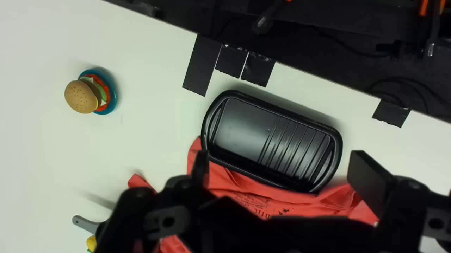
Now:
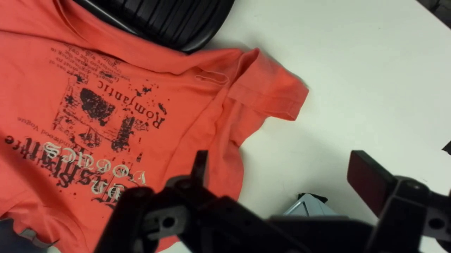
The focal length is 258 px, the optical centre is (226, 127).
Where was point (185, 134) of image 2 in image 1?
hidden
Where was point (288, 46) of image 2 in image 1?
hidden
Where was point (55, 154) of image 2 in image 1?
out of view
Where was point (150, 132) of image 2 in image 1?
hidden
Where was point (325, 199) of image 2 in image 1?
out of view
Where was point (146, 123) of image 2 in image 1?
hidden
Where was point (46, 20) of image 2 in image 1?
[221, 180]
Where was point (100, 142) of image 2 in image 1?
hidden
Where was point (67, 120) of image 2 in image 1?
hidden
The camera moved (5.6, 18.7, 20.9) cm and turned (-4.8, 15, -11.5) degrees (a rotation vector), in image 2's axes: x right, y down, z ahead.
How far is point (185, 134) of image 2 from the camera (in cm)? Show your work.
In image 1: hidden, so can't triangulate
Depth by eye ~ 36.9 cm
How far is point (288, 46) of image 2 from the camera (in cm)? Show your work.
In image 1: hidden, so can't triangulate
Depth by eye ~ 32.8 cm
